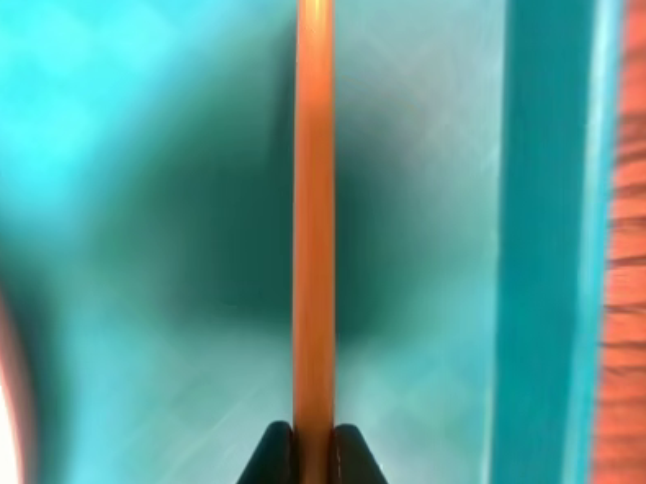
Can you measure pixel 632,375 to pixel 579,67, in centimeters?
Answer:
Roughly 6.7 centimeters.
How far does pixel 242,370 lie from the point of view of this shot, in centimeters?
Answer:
It's roughly 11.6 centimeters from the lens.
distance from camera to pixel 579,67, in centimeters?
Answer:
9.3 centimeters.
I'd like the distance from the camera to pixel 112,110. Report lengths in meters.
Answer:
Somewhere near 0.109 meters.
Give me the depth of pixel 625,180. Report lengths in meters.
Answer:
Depth: 0.109 meters.
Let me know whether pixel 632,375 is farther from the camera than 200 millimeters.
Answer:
No
